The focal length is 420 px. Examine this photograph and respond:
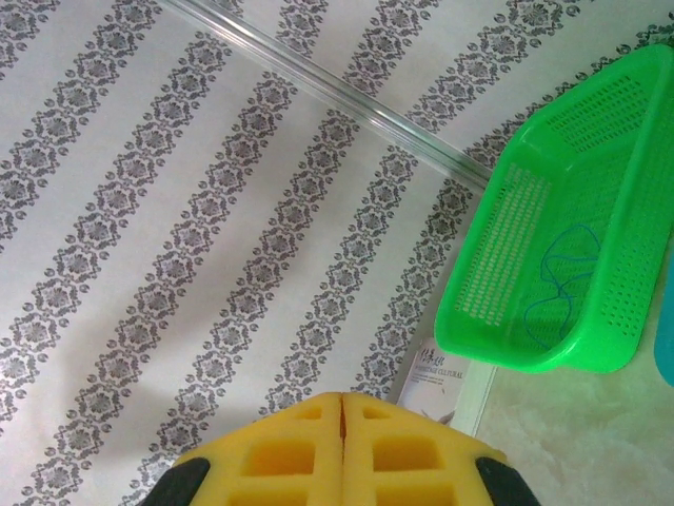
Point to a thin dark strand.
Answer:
[552,280]

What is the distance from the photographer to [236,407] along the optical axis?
0.694m

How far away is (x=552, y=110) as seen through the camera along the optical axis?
566 millimetres

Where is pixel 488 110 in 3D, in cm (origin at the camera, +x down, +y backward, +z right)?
(-23.8, -66.6, 24.4)

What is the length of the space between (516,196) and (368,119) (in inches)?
12.55

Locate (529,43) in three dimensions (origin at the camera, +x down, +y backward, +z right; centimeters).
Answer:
(-27.2, -52.2, 24.4)

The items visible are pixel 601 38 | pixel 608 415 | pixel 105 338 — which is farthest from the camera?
pixel 105 338

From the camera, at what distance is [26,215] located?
64.2 centimetres

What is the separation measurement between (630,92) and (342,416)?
0.570 metres

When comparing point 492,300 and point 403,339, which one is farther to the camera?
point 403,339

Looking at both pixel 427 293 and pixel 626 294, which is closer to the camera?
pixel 626 294

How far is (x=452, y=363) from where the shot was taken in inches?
23.66

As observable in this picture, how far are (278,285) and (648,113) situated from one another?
557 millimetres

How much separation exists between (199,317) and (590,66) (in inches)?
26.32

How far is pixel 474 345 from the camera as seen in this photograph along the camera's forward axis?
50.1cm

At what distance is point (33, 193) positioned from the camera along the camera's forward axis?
25.47 inches

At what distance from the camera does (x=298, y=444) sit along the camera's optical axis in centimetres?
7.1

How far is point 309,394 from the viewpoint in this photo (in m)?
0.726
